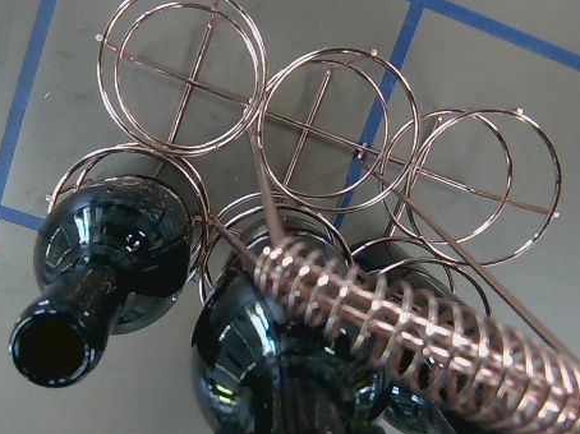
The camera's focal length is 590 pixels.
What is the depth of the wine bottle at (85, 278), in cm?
26.2
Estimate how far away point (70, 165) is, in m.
0.417
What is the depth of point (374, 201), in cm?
43.3
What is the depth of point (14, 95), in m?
0.406
